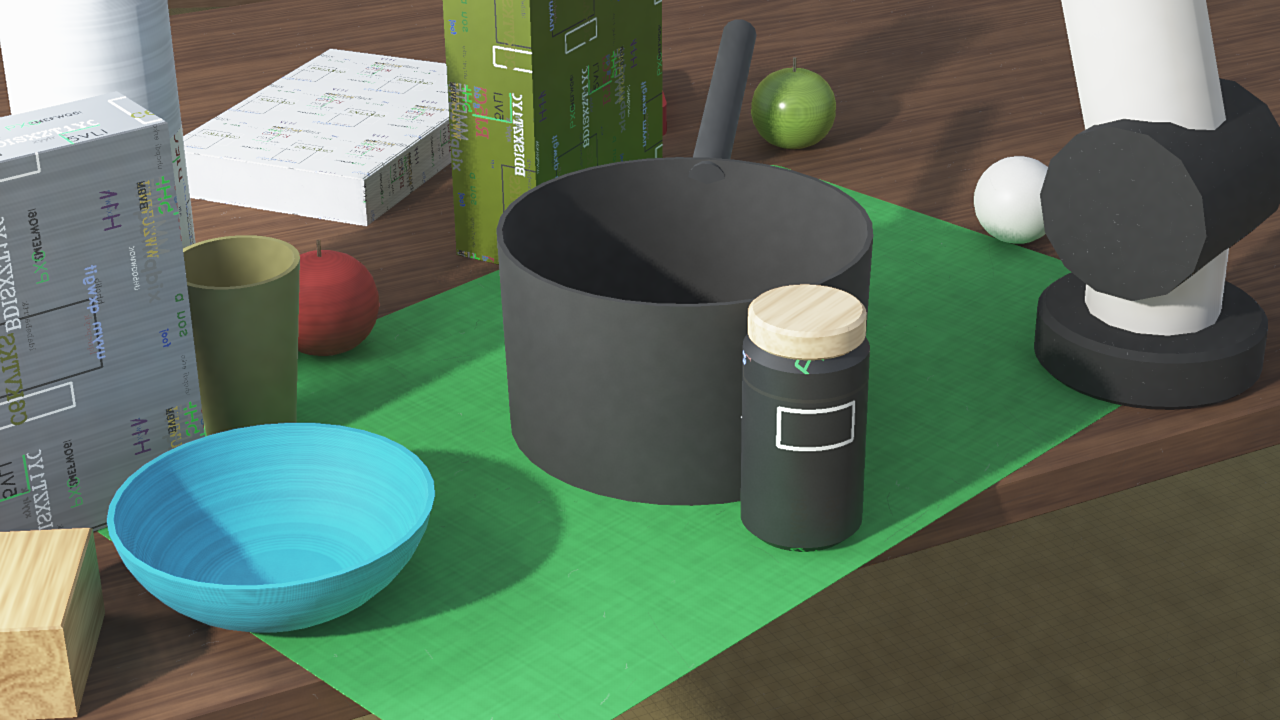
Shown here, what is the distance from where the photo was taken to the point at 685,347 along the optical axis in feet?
3.386

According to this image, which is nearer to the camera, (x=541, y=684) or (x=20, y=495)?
(x=541, y=684)

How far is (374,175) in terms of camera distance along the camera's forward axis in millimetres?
1405

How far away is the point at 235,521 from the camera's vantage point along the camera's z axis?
1042 mm

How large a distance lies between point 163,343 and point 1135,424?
52.4cm

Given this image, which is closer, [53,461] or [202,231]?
[53,461]

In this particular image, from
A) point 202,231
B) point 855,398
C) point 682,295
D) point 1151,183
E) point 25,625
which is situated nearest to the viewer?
point 25,625

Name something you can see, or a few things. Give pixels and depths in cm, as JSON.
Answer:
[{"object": "book", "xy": [328, 139], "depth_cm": 145.8}, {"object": "bowl", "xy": [272, 523], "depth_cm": 104.6}]

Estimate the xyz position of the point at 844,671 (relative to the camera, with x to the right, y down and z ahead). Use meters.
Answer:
(0.198, 0.302, 2.023)

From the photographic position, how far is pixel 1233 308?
1.198 m

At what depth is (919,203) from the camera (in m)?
1.433

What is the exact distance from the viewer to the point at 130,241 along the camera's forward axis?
1.011 metres

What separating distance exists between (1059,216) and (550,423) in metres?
0.308

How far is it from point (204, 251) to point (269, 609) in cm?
27.3

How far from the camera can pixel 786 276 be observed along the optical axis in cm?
120.5

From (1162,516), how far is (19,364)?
155.1cm

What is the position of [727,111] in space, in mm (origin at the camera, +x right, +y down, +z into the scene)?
(52, -148, 1241)

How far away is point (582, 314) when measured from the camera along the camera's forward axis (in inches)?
40.96
